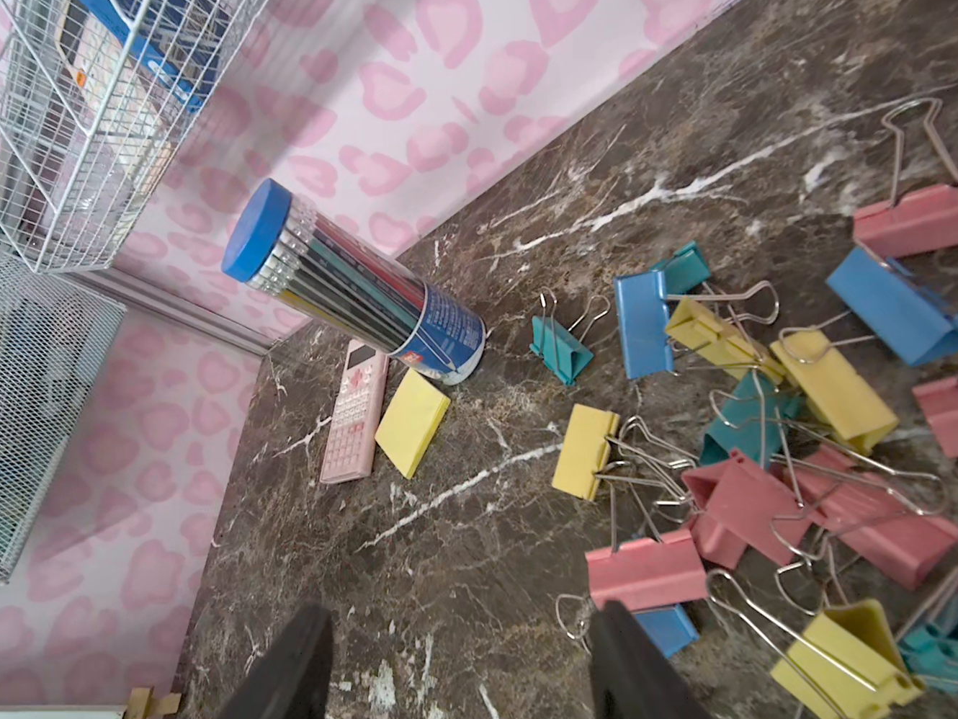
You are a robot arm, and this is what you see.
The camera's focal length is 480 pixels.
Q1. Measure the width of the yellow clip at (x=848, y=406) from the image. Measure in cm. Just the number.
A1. 2.4

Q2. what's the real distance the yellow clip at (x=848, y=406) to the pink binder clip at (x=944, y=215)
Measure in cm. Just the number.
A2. 8.7

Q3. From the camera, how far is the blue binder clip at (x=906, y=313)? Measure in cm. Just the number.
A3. 19.5

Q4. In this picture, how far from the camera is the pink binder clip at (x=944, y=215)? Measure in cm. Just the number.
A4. 20.2

